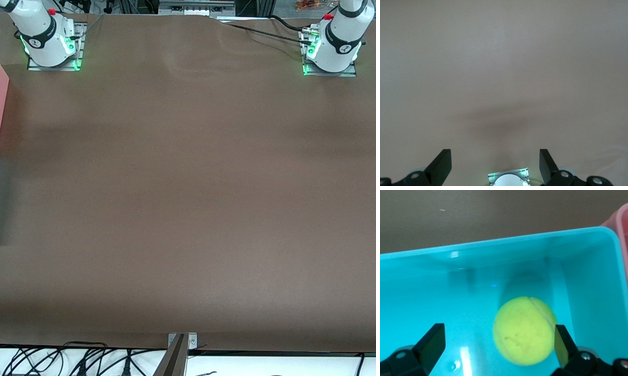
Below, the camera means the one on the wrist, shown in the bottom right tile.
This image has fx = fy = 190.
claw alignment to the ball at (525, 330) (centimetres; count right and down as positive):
(2.1, 0.3)
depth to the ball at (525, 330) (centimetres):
16.6
